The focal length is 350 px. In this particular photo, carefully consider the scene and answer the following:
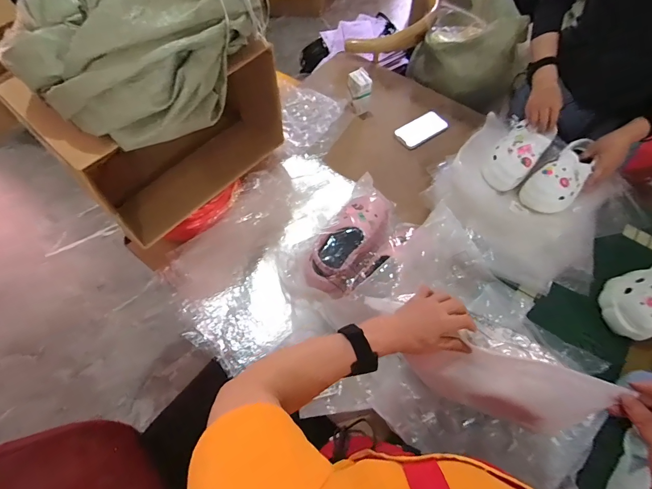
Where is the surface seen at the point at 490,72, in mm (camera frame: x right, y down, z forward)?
(537, -561, 1132)

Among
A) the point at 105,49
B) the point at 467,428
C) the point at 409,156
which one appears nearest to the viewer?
the point at 105,49

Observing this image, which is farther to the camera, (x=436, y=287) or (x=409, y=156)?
(x=409, y=156)

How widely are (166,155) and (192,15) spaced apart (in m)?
0.387

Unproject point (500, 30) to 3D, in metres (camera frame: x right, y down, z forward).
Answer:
(0.524, -0.646, 1.047)

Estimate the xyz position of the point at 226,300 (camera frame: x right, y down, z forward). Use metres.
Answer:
(-0.217, 0.122, 0.755)

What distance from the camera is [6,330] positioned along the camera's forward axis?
149.0cm

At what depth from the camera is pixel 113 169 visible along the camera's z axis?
0.759 metres

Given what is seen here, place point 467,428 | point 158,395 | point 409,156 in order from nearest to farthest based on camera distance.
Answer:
point 467,428, point 409,156, point 158,395

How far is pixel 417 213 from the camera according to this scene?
2.876ft

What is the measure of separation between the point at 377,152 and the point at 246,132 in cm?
41.2

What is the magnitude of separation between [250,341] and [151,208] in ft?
1.306

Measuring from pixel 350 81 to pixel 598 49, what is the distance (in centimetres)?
69.4

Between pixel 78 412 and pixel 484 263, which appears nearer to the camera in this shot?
pixel 484 263

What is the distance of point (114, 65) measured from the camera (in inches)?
17.94

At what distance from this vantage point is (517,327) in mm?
751

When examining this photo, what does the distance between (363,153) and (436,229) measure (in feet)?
1.320

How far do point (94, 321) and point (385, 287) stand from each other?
1455 millimetres

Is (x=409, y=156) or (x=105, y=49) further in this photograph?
(x=409, y=156)

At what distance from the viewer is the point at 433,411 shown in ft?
2.207

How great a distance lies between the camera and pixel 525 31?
1.047 metres

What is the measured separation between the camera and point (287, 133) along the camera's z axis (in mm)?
1031

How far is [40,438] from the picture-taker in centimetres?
59.8
